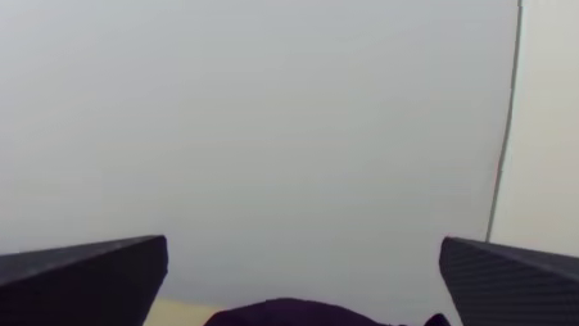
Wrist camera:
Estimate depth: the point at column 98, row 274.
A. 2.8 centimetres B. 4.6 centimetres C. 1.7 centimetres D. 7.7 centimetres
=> D. 7.7 centimetres
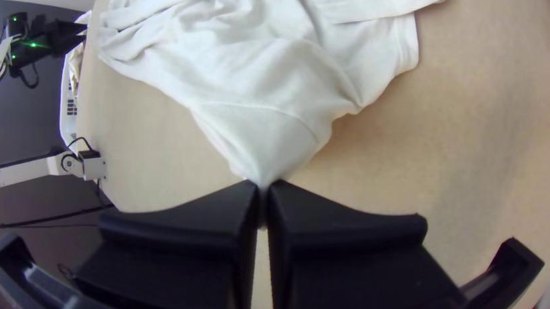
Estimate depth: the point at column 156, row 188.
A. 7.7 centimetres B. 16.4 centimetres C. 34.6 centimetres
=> C. 34.6 centimetres
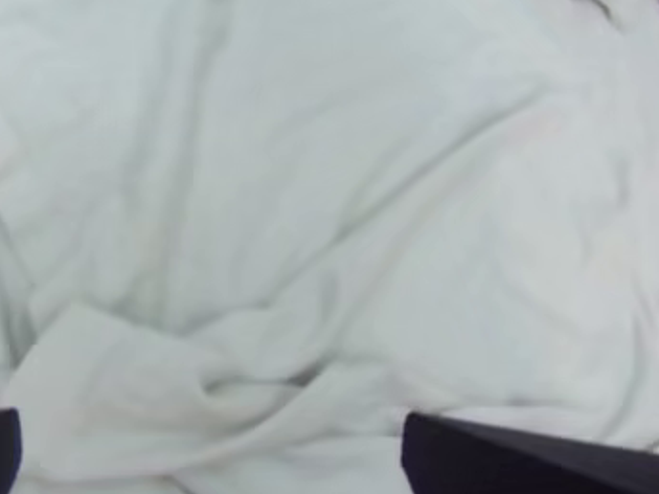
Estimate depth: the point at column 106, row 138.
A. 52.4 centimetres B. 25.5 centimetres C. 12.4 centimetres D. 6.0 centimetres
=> B. 25.5 centimetres
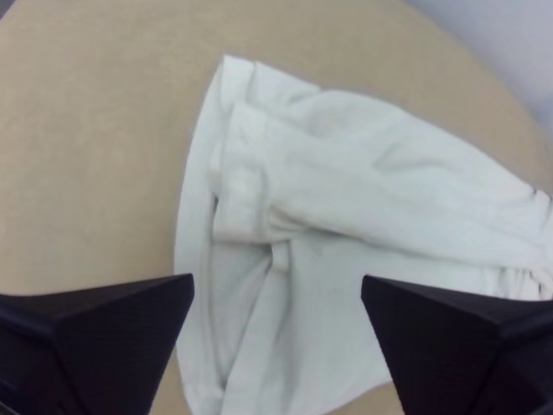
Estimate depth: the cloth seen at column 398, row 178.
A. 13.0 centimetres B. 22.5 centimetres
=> B. 22.5 centimetres
